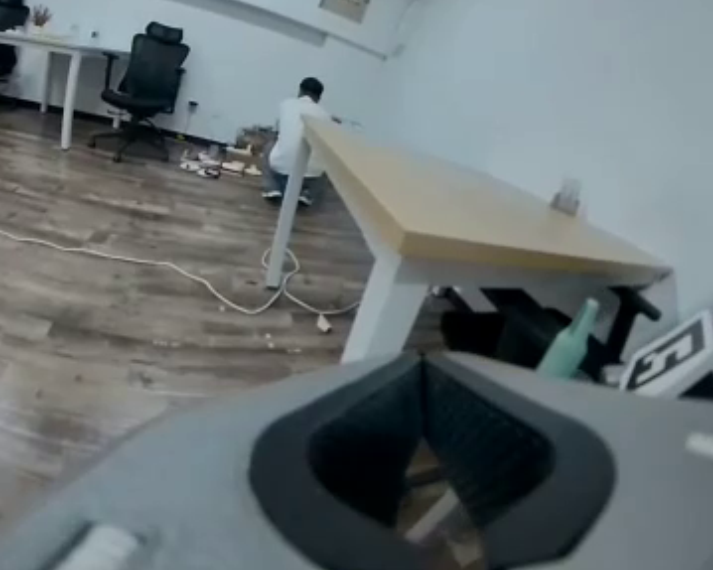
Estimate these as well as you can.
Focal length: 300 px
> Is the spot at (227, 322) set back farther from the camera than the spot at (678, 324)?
yes
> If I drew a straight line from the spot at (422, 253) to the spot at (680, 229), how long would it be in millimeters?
1002 millimeters
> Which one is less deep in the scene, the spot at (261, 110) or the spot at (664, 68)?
the spot at (664, 68)
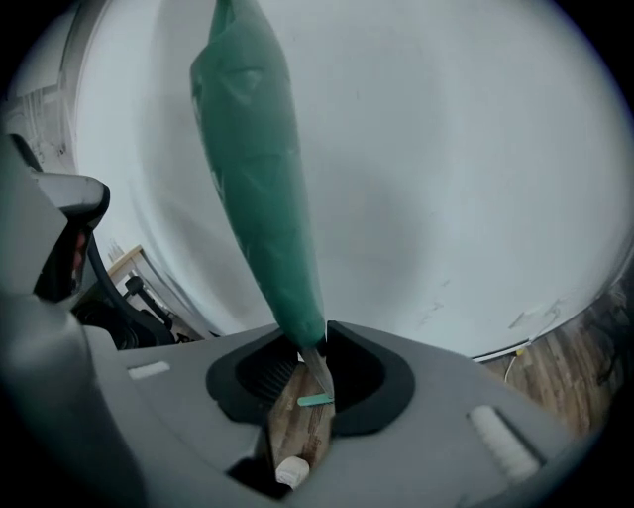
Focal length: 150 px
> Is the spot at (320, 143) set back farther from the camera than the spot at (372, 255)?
no
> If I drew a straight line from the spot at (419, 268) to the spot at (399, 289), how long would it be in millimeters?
51 millimeters
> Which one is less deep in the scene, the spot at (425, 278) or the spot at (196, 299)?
the spot at (425, 278)
